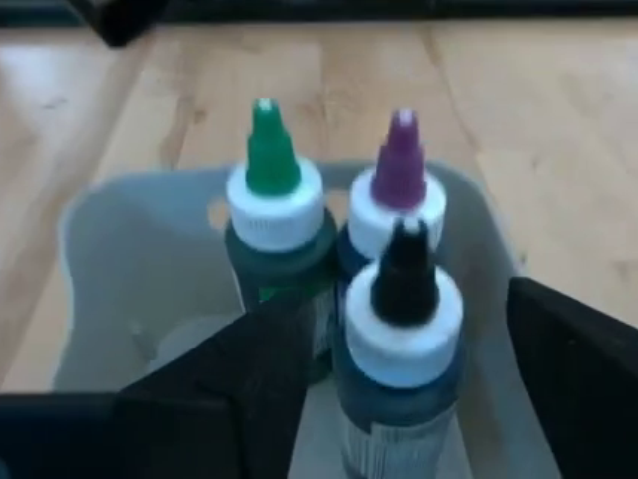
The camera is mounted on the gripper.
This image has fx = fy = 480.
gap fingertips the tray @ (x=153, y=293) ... 0.127m.
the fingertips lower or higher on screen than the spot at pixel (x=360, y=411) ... Higher.
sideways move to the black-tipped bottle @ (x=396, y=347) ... Left: 0.004m.
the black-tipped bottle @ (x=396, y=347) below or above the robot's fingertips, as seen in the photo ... Below.
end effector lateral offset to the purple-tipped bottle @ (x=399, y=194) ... Left: 0.002m.
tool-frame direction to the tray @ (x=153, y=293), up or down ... Down.
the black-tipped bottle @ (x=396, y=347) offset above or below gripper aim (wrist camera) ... Down: 0.008m.
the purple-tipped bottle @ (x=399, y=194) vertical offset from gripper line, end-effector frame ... Up: 0.016m.
